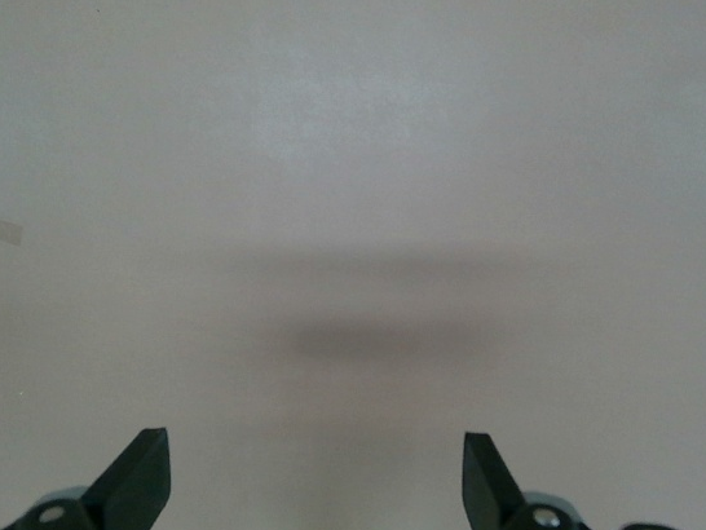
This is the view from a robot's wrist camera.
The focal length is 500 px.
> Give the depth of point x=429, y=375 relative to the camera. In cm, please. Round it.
Approx. 59 cm
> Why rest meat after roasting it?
Resting lets the meat hold on to more of its juices when it's cut.
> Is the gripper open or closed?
It's open
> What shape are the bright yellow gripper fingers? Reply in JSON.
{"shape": "angular, tapering upward", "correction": "the gripper fingers are black, not bright yellow"}
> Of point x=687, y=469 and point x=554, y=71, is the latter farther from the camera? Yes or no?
No
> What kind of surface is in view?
A plain, pale greyish-beige surface
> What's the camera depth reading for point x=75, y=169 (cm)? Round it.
Approx. 55 cm
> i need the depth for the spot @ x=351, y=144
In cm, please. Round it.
Approx. 54 cm
